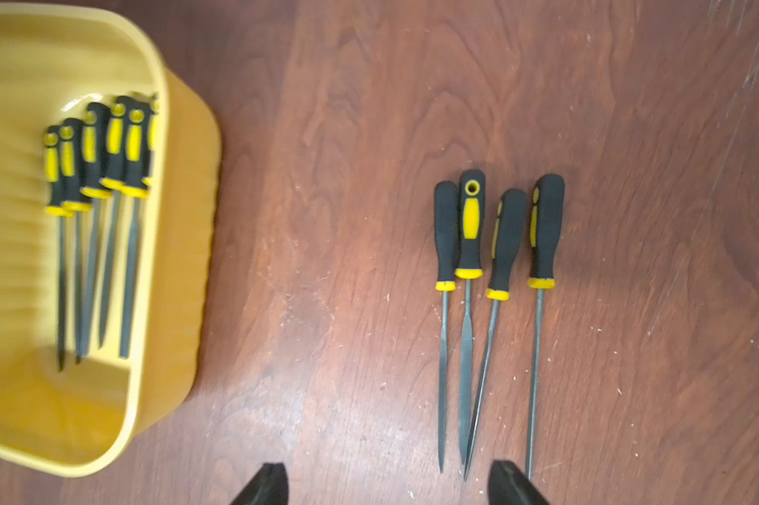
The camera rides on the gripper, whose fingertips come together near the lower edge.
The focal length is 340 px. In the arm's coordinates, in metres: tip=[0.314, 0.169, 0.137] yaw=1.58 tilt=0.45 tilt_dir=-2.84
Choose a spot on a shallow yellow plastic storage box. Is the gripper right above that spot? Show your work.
Shallow yellow plastic storage box: pixel (26, 60)
Going straight down, the gripper lands at: (419, 368)
Offset right in the picture ≈ -0.259 m
Offset up in the picture ≈ 0.188 m
Picture right, in the arm's axes = (cos(yaw), sin(yaw)) = (cos(1.58), sin(1.58)) = (-0.009, 1.000)
Picture up, in the arm's axes = (-sin(yaw), cos(yaw)) = (-1.000, -0.009)
Move = offset right · picture right + offset up · picture up = -0.259 · (-0.009, 1.000) + 0.188 · (-1.000, -0.009) = (-0.186, -0.261) m
Target = tip + move = (0.314, 0.169) + (-0.186, -0.261) = (0.128, -0.092) m
Length of the move = √((-0.186)² + (-0.261)²) = 0.320 m
Lined up (within 0.02 m)? 0.320 ≥ 0.02, so no
